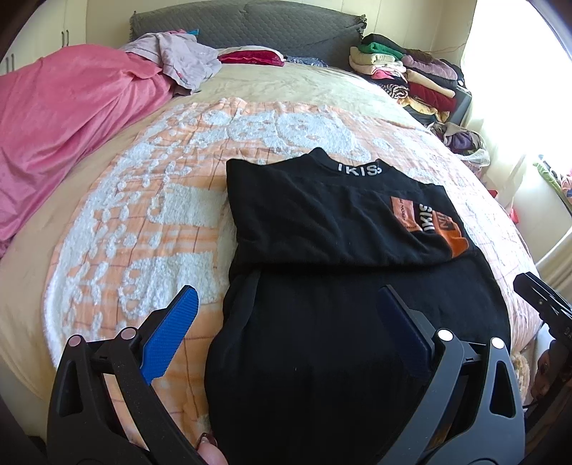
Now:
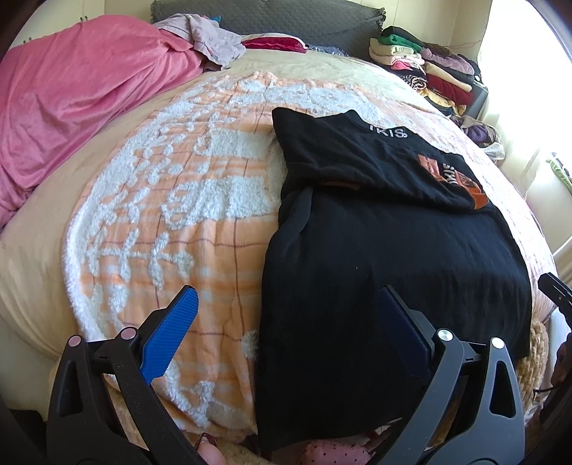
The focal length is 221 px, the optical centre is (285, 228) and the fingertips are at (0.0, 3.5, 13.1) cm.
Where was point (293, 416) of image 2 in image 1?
out of view
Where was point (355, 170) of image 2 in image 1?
[307, 246]
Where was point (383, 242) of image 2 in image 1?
[331, 333]
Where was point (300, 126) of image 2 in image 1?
[254, 184]
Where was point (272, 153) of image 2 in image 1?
[225, 217]
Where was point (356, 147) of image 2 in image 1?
[315, 207]
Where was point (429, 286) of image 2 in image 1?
[379, 376]
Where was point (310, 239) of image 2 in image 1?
[251, 339]
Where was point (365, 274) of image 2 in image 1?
[305, 375]
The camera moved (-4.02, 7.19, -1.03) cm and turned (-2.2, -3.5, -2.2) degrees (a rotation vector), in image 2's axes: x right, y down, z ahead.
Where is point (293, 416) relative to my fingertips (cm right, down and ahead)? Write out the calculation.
Match in image 1: out of view, so can't triangulate
Estimated depth ~ 11.9 cm
Right of the camera ~ 0.6 cm
Down from the camera ~ 14.0 cm
Offset = (right, down, depth) - fingertips = (0.6, 14.0, 11.9) - (0.0, 3.5, 13.1) = (0.6, 10.5, -1.2) cm
Between the fingers? no
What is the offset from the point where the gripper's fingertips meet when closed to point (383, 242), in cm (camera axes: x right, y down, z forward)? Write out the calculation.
Match in image 1: (331, 333)
Lens distortion: too large to triangulate
Estimated depth ~ 18.1 cm
Right of the camera ~ 8.6 cm
Down from the camera ~ 1.3 cm
Offset = (right, down, depth) - fingertips = (8.6, 1.3, 18.1) - (0.0, 3.5, 13.1) = (8.6, -2.2, 5.0) cm
Between the fingers? no
